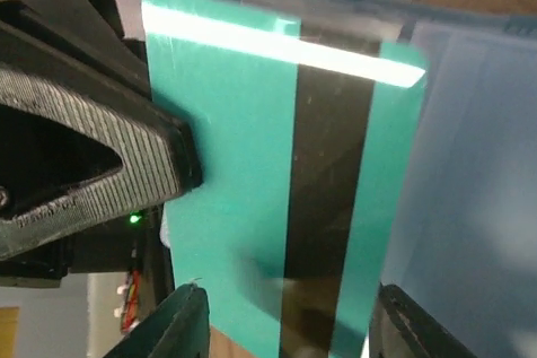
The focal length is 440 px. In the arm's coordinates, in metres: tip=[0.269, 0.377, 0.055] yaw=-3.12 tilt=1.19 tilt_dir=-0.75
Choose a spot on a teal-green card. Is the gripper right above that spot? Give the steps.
Teal-green card: pixel (301, 111)
Where the gripper would land: (300, 309)
Gap right in the image ≈ 0.030 m
Gap up in the image ≈ 0.033 m
Image right, in the arm's axes = (cos(yaw), sin(yaw)) = (cos(-3.12), sin(-3.12)) = (-1.000, -0.022)
Image up, in the arm's axes = (-sin(yaw), cos(yaw)) = (0.022, -1.000)
Move = gap right * image right + gap up * image up = 0.030 * (-1.000, -0.022) + 0.033 * (0.022, -1.000) = (-0.029, -0.034) m
Goal = tip + move = (0.269, 0.377) + (-0.029, -0.034) = (0.240, 0.343) m
Length of the move = sqrt((-0.029)^2 + (-0.034)^2) = 0.045 m
Lined up (within 0.02 m)? 0.045 >= 0.02, so no
